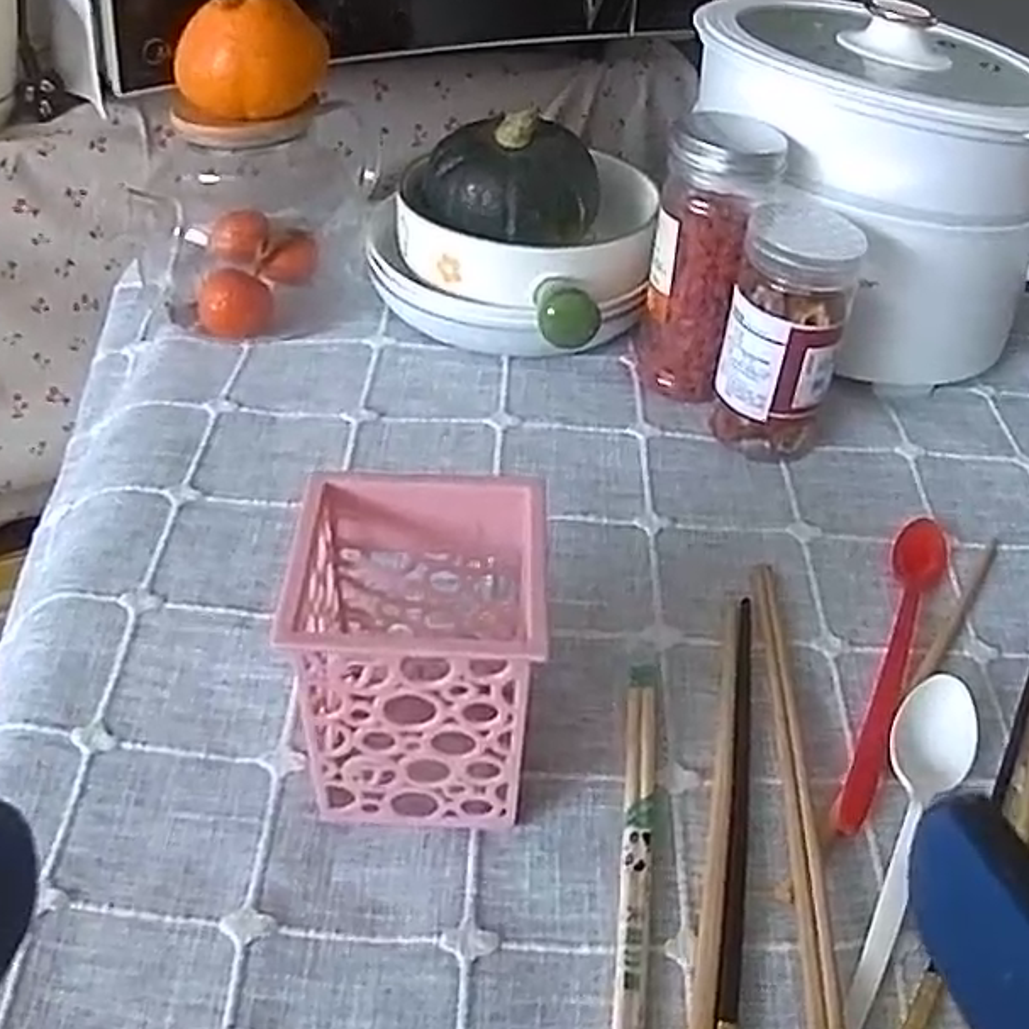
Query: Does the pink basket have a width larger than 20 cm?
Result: No.
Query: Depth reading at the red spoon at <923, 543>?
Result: 45.6 cm.
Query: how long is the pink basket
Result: 11.7 cm.
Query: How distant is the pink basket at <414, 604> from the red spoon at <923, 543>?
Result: 24.9 cm.
